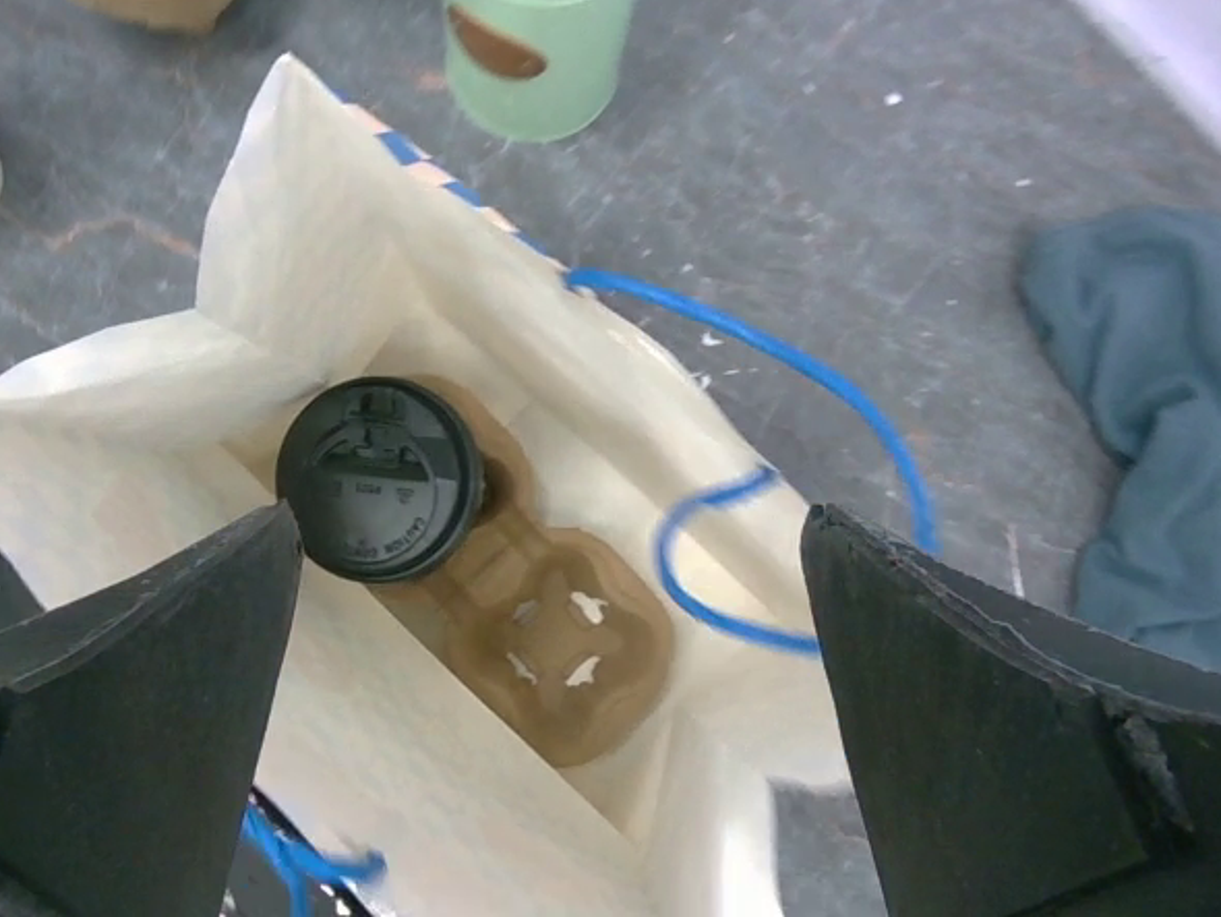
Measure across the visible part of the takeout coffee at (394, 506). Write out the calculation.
Physical span ≈ 8.9 cm
Edge pixels: (335, 387), (429, 574)
Span in pixels = √((429 − 335)² + (574 − 387)²) = 209 px
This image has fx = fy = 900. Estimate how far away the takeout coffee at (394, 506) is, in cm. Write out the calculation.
Depth = focal length × physical span ÷ span in pixels = 900 × 8.9 ÷ 209 = 38.3 cm
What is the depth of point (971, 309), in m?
0.548
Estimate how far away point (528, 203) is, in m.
0.535
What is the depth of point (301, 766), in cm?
24.5
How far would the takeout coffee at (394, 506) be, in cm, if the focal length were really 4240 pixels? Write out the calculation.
Depth = focal length × physical span ÷ span in pixels = 4240 × 8.9 ÷ 209 = 180.6 cm
